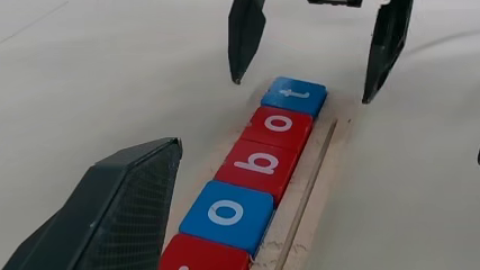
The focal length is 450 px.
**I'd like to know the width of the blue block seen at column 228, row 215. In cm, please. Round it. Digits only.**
3

